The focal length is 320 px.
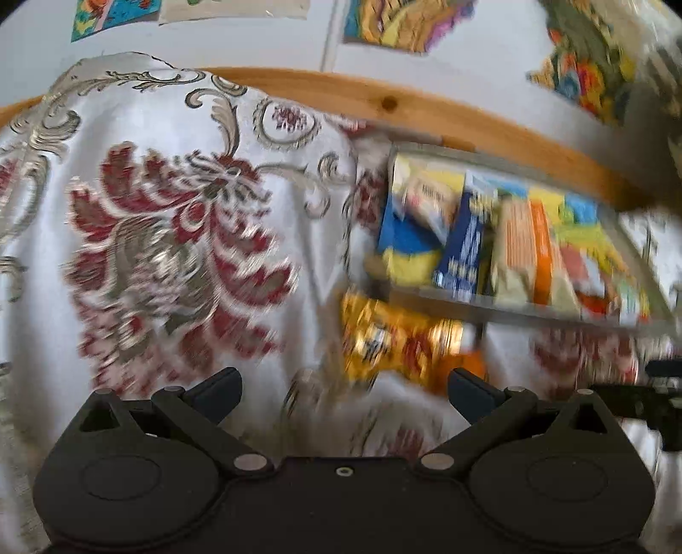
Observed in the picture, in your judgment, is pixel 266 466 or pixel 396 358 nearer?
pixel 266 466

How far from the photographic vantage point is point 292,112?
0.867 ft

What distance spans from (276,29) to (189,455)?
0.512 m

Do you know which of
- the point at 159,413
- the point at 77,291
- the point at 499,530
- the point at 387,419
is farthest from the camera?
the point at 387,419

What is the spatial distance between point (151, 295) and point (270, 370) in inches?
3.23

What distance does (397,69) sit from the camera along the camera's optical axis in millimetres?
376

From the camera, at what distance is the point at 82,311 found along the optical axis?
130 mm

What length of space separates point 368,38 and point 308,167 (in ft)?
0.904

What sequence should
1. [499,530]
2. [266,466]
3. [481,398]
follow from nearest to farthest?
[499,530] < [266,466] < [481,398]

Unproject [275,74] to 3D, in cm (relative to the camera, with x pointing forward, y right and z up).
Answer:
(33.2, -8.9, 28.1)

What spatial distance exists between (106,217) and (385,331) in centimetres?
20.3

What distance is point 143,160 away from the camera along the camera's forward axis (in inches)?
6.46

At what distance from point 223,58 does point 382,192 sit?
33.6 cm

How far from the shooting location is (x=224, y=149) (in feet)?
0.709

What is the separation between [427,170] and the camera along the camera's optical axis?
38.2cm

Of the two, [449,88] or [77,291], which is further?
[449,88]

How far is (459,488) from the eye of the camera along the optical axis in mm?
50

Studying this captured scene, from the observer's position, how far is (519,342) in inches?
9.00

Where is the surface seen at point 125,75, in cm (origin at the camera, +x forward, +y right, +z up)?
(17.4, -18.8, 18.7)

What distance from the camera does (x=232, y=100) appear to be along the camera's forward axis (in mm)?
233

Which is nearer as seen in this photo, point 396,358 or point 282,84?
point 396,358

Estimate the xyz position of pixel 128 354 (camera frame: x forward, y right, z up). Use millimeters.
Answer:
(140, -116, -33)

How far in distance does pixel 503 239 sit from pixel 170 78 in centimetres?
32.4
